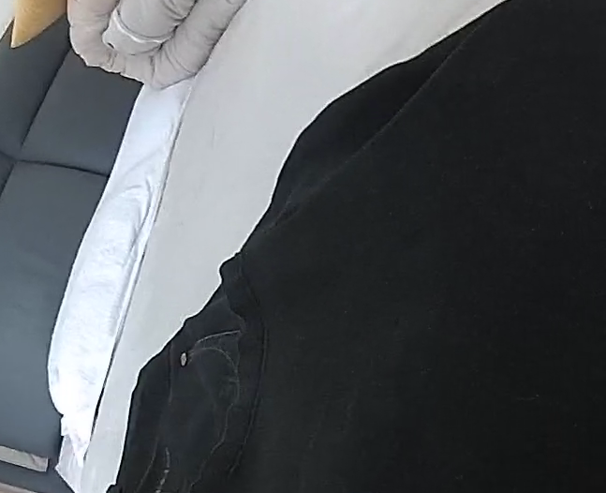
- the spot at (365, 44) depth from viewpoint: 37 centimeters.
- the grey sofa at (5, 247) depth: 149 centimeters.
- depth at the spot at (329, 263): 24 centimeters.
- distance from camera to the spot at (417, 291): 18 centimeters.
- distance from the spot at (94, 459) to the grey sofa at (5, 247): 83 centimeters.
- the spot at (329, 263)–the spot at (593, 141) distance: 13 centimeters.
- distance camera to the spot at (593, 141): 13 centimeters.
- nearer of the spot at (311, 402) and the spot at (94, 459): The spot at (311, 402).
